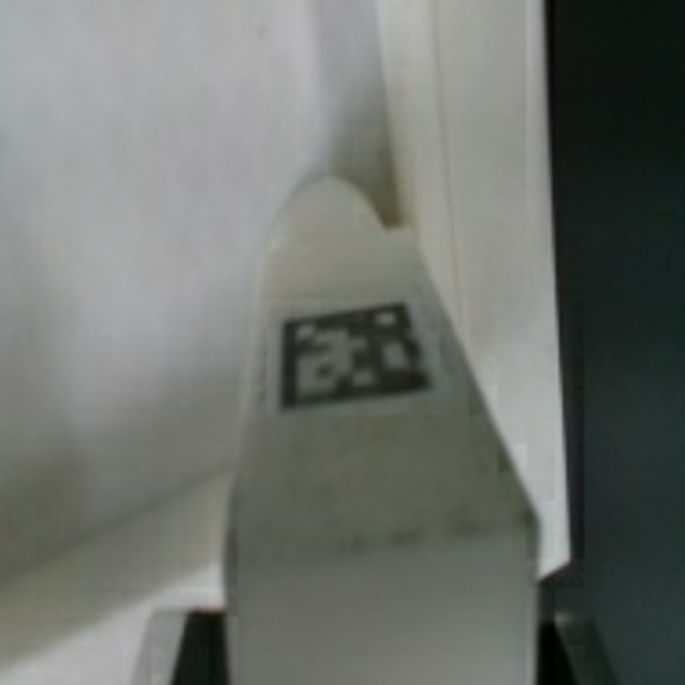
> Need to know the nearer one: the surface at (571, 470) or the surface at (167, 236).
The surface at (167, 236)
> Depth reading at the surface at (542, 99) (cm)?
About 11.5 centimeters
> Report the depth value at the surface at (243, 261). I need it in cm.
About 14.2 centimeters
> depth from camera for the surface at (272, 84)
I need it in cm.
About 13.5 centimeters
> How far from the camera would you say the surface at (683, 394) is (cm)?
About 16.3 centimeters
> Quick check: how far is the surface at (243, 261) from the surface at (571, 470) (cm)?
About 9.8 centimeters
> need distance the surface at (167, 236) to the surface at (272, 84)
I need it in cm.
About 3.3 centimeters
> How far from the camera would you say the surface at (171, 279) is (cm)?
About 14.1 centimeters
